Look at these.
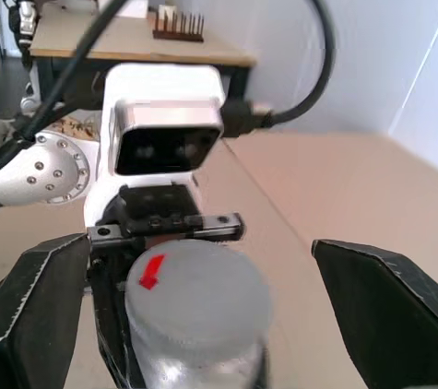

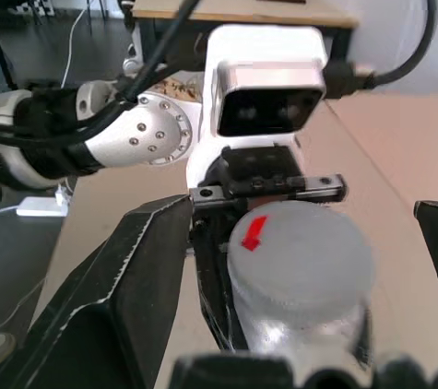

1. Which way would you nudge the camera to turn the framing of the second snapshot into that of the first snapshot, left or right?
Right.
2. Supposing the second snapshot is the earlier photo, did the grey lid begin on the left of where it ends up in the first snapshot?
No.
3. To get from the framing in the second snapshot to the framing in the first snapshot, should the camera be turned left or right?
Right.
